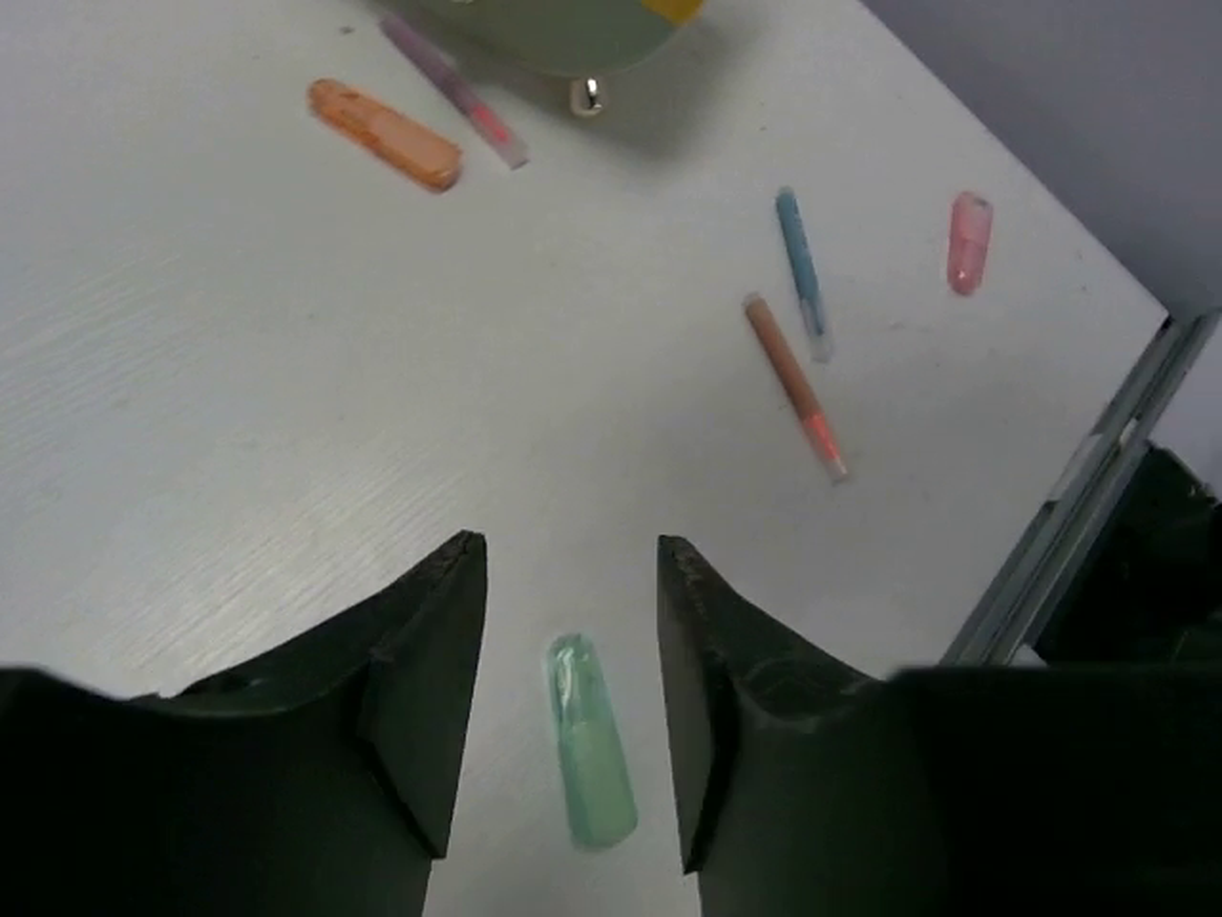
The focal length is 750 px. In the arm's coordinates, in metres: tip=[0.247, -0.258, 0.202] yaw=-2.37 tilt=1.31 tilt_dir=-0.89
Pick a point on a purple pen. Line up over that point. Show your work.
Purple pen: at (401, 33)
Where the gripper would land: (435, 677)
Offset right in the picture ≈ -0.054 m
Offset up in the picture ≈ 0.358 m
Picture right, in the arm's axes = (cos(yaw), sin(yaw)) = (cos(-2.37), sin(-2.37)) = (-0.717, -0.697)
Picture up, in the arm's axes = (-sin(yaw), cos(yaw)) = (0.697, -0.717)
Move = offset right × picture right + offset up × picture up = -0.054 × (-0.717, -0.697) + 0.358 × (0.697, -0.717) = (0.288, -0.219) m
Goal = tip + move = (0.247, -0.258) + (0.288, -0.219) = (0.535, -0.477) m
Length of the move = √(0.288² + (-0.219)²) = 0.362 m
Lined up before the move (within 0.02 m)? 0.362 ≥ 0.02, so no
